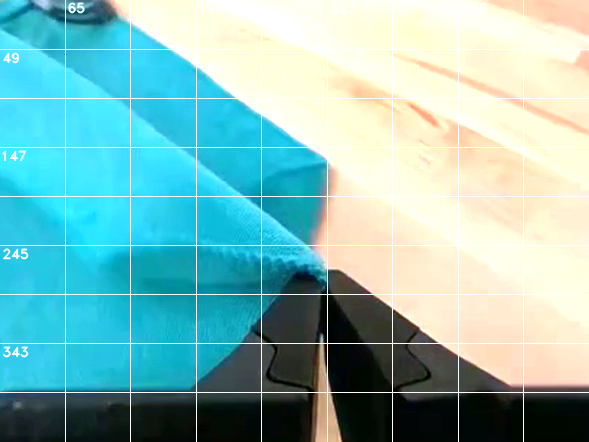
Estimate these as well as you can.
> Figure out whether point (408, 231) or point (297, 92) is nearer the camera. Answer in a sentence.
Of the two, point (297, 92) and point (408, 231), the one nearest the camera is point (408, 231).
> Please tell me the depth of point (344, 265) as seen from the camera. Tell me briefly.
The camera sees point (344, 265) at a depth of 197 mm.
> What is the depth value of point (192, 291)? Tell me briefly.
Point (192, 291) is at a depth of 187 mm.
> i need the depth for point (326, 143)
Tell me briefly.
The distance from the camera to point (326, 143) is 218 mm.
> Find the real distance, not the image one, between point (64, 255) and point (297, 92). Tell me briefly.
The distance of point (64, 255) from point (297, 92) is about 136 mm.
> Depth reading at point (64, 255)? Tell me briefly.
The picture puts point (64, 255) at a depth of 211 mm.
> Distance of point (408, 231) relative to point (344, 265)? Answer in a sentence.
Measured point to point, point (344, 265) and point (408, 231) are 30 mm apart.
